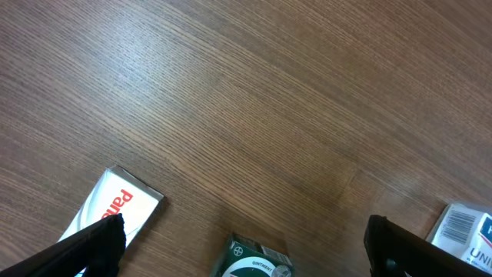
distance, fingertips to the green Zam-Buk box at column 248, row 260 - 0.136 meters
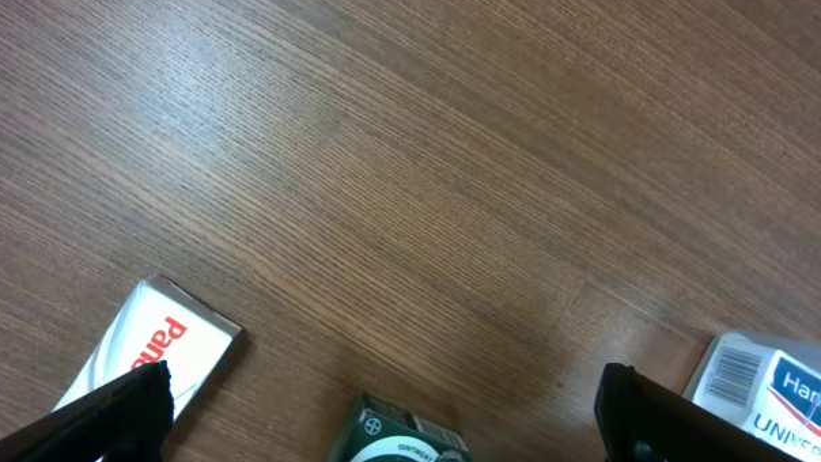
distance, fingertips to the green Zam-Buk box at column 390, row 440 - 0.135 meters
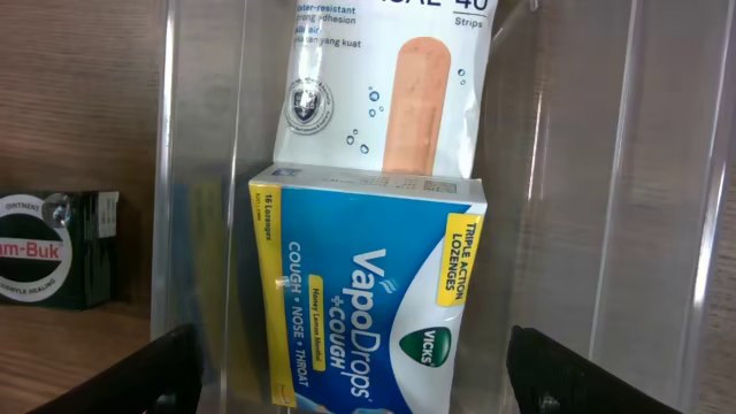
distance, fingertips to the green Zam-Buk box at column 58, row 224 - 0.181 meters
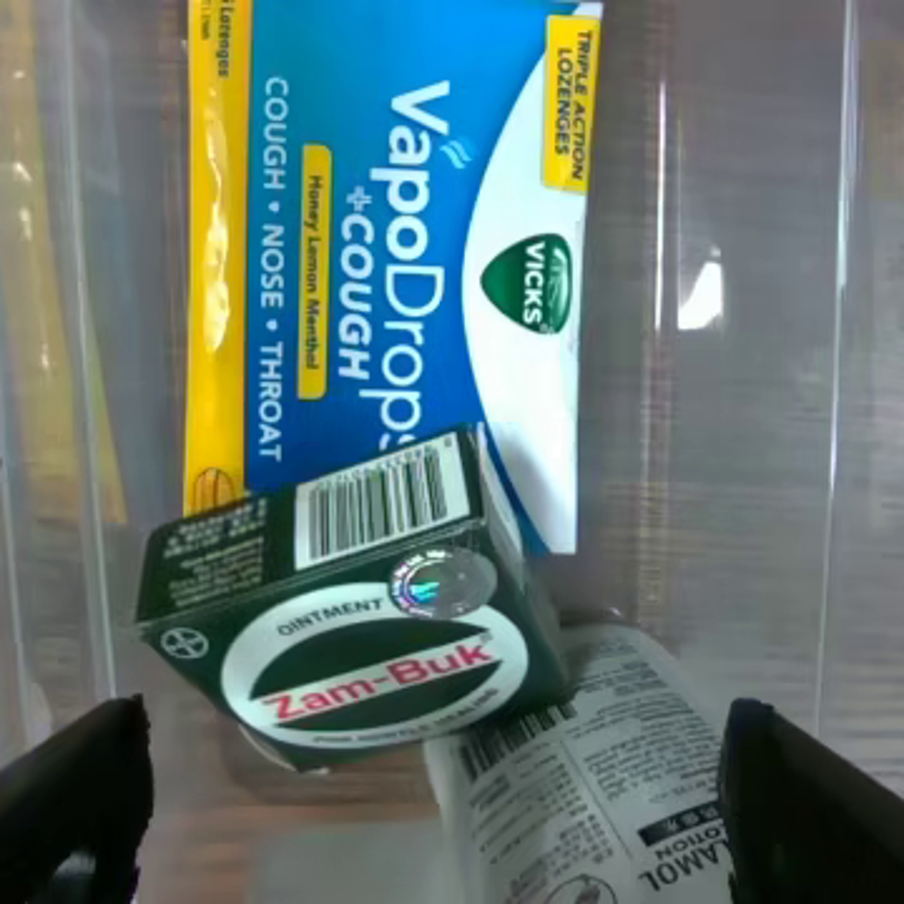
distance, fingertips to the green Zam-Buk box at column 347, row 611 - 0.038 meters
